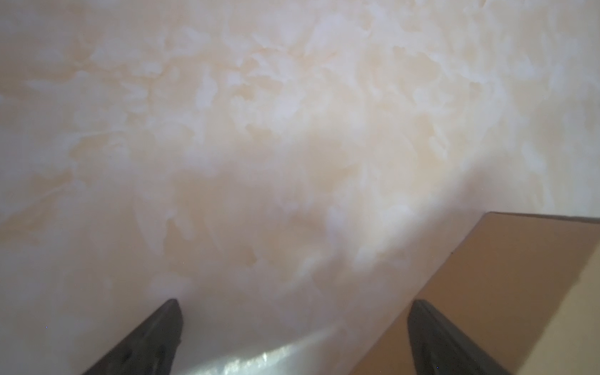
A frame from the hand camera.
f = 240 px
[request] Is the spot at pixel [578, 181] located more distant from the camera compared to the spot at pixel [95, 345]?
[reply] yes
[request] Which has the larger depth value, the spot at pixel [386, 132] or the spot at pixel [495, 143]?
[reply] the spot at pixel [495, 143]
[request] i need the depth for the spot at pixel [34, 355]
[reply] 8.6 centimeters
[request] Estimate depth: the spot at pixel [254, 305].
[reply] 10.9 centimeters
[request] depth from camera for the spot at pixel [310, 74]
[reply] 11.9 centimeters
